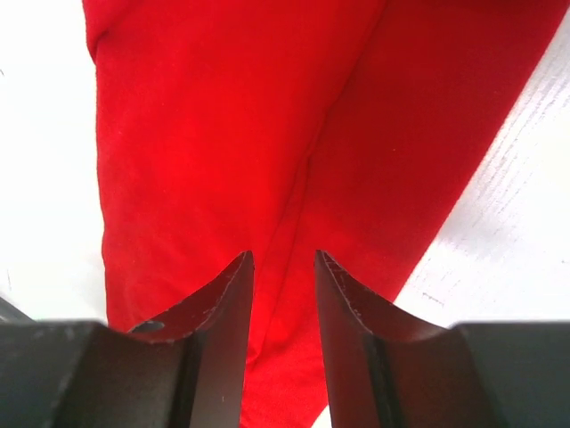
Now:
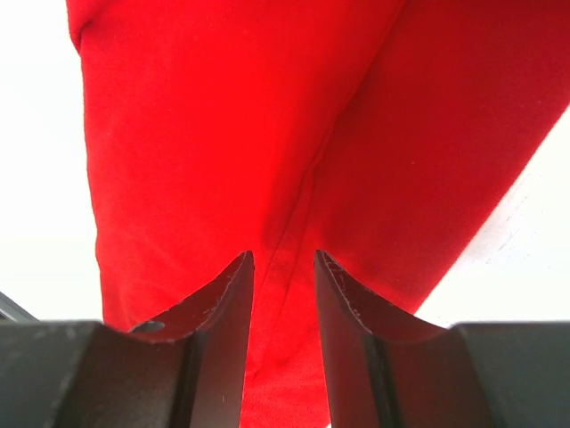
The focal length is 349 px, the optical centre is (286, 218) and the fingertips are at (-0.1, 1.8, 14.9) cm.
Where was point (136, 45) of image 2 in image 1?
[147, 51]
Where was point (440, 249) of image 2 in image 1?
[418, 229]
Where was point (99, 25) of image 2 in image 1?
[114, 35]
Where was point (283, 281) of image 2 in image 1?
[281, 267]
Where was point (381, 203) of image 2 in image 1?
[366, 189]
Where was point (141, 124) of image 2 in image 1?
[150, 122]
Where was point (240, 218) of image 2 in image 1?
[240, 208]
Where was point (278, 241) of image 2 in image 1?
[275, 229]
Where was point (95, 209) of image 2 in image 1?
[103, 205]
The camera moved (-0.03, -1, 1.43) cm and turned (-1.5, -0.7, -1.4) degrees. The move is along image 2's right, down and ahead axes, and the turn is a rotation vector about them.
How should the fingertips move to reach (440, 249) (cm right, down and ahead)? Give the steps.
Match in image 1: (418, 229)
Lens distortion: small
Without the rotation = (418, 229) rotated by (1.5, 0.7, 1.4) degrees = (423, 223)
Parallax in y = 223 - 249 = -26 px
Pixels from centre = 223 - 218 = 5 px
Depth = (focal length × move down - pixels from centre × move ahead) / parallax = (349 × (-1) - 5 × 1.43) / (-26) = (-349 - 7.15) / (-26) = -356.15 / (-26) = 13.7 cm
Right of the camera = (x - centre x) × depth / focal length = (440 - 286) × 13.7 / 349 = 6.0 cm
Down from the camera = (y - centre y) × depth / focal length = (249 - 218) × 13.7 / 349 = 1.2 cm
Offset = (right, down, depth) - fingertips = (6.0, 1.2, 13.7) - (-0.1, 1.8, 14.9) = (6.1, -0.6, -1.2) cm
Is that point where the fingertips would close? no
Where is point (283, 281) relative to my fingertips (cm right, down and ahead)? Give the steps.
Match in image 1: (281, 267)
Lens distortion: small
Without the rotation = (281, 267) rotated by (1.5, 0.7, 1.4) degrees = (284, 258)
Parallax in y = 258 - 281 = -23 px
Pixels from centre = 258 - 218 = 40 px
Depth = (focal length × move down - pixels from centre × move ahead) / parallax = (349 × (-1) - 40 × 1.43) / (-23) = (-349 - 57.2) / (-23) = -406.2 / (-23) = 17.7 cm
Right of the camera = (x - centre x) × depth / focal length = (283 - 286) × 17.7 / 349 = -0.2 cm
Down from the camera = (y - centre y) × depth / focal length = (281 - 218) × 17.7 / 349 = 3.2 cm
Offset = (right, down, depth) - fingertips = (-0.2, 3.2, 17.7) - (-0.1, 1.8, 14.9) = (-0.1, 1.4, 2.8) cm
Is that point where the fingertips would close? no
